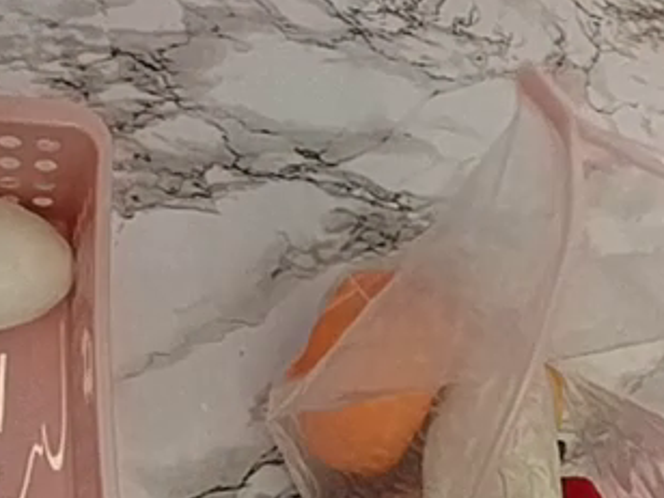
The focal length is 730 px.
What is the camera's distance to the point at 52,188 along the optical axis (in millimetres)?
281

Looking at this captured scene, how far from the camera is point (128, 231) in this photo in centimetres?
33.0

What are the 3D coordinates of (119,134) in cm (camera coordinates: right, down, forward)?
(-10.4, -5.6, 34.3)

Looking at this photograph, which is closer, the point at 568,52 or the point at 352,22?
the point at 352,22

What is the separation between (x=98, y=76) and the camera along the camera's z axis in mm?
348

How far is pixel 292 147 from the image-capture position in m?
0.379

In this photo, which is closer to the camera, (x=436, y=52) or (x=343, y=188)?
(x=343, y=188)

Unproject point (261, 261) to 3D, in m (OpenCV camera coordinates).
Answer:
(-0.034, 0.006, 0.353)

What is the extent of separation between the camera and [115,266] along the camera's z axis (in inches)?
12.70

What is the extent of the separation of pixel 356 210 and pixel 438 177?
0.195ft

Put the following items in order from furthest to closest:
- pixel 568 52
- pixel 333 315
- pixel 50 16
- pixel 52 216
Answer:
1. pixel 568 52
2. pixel 50 16
3. pixel 333 315
4. pixel 52 216

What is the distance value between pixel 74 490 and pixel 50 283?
8.4cm

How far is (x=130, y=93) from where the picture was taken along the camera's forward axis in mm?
352

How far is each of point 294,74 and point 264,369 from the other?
16.2 centimetres

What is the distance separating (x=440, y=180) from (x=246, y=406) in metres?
0.173

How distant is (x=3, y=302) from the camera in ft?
0.849

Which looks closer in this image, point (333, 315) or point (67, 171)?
point (67, 171)

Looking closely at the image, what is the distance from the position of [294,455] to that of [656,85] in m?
0.416

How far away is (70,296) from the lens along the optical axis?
29.9cm

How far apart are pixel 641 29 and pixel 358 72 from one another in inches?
11.38

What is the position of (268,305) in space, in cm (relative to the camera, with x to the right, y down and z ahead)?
(-3.0, 2.6, 34.6)

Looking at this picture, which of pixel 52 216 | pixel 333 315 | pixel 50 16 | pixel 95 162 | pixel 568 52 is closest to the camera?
pixel 95 162

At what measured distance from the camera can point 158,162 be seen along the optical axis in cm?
34.7
